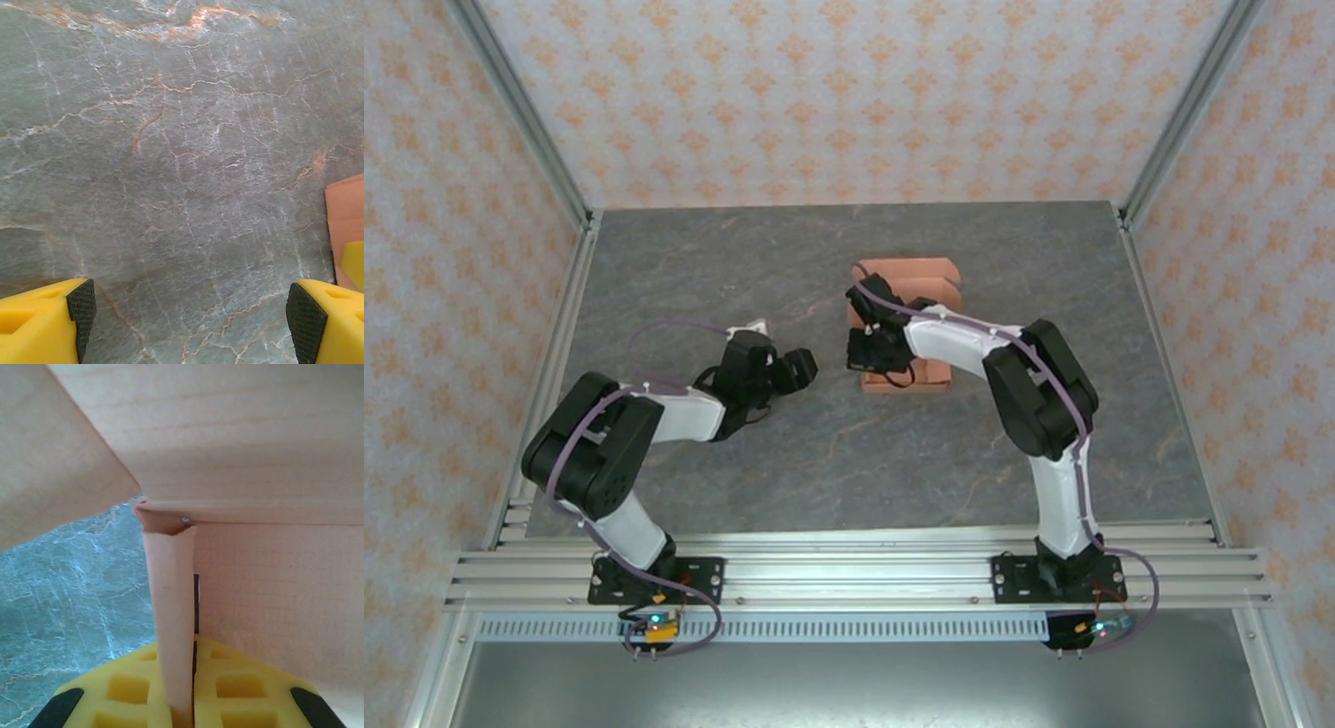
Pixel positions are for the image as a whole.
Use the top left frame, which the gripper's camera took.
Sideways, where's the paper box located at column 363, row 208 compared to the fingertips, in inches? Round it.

4 in to the right, roughly.

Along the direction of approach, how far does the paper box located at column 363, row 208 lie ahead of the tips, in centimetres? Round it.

Something like 7 cm.

